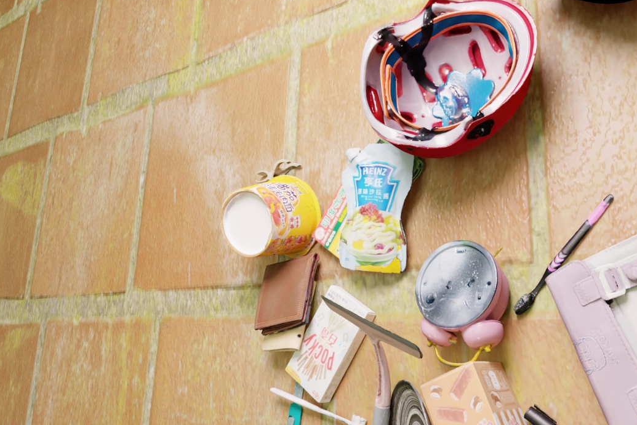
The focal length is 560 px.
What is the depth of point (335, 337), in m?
0.850
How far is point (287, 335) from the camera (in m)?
0.898
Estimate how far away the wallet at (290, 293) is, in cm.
89.9
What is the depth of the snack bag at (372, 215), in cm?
83.8
